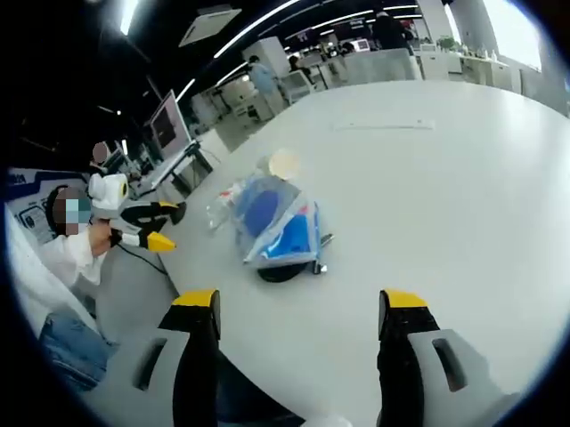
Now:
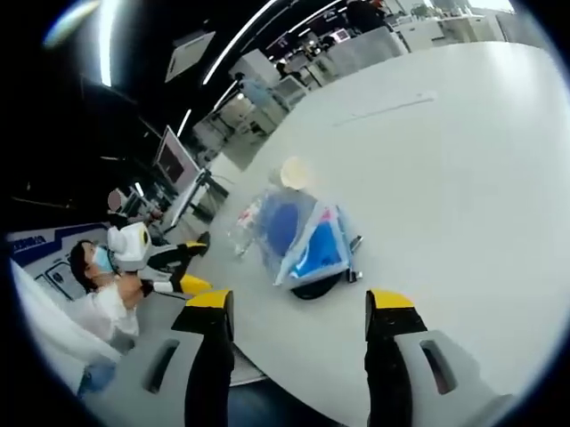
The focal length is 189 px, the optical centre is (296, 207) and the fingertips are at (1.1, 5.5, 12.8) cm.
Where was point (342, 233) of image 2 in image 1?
[316, 227]
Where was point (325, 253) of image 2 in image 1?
[296, 242]
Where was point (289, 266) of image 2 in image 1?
[261, 246]
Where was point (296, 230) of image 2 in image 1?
[273, 216]
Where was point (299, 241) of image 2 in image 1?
[276, 225]
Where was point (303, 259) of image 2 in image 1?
[275, 242]
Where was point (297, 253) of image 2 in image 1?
[272, 236]
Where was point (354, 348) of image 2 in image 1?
[313, 339]
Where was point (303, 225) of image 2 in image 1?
[282, 211]
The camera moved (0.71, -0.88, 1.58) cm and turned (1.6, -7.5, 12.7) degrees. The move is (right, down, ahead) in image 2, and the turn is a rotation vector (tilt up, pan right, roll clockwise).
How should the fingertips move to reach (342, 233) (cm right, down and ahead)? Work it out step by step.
Match in image 1: (316, 227)
Lens distortion: small
With the camera's turn undone = (316, 227) rotated by (-1.6, 7.5, -12.7) degrees = (346, 225)
Disparity in y = 225 - 233 = -8 px, too small to triangulate
Depth: about 23.0 cm
Right of the camera: about 5.8 cm
Down from the camera: about 3.2 cm
From the fingertips = (right, down, depth) - fingertips = (5.8, 3.2, 23.0) - (1.1, 5.5, 12.8) = (4.7, -2.3, 10.2) cm
If I closed now, would that point be between the fingertips? no
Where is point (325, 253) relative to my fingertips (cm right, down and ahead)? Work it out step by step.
Match in image 1: (296, 242)
Lens distortion: small
With the camera's turn undone = (296, 242) rotated by (-1.6, 7.5, -12.7) degrees = (329, 244)
Disparity in y = 244 - 253 = -9 px, too small to triangulate
Depth: about 21.5 cm
Right of the camera = (x - centre x) * depth / focal length = (325 - 296) * 21.5 / 189 = 3.3 cm
Down from the camera = (y - centre y) * depth / focal length = (253 - 207) * 21.5 / 189 = 5.2 cm
From the fingertips = (right, down, depth) - fingertips = (3.3, 5.2, 21.5) - (1.1, 5.5, 12.8) = (2.2, -0.3, 8.7) cm
If I closed now, would that point be between the fingertips? no
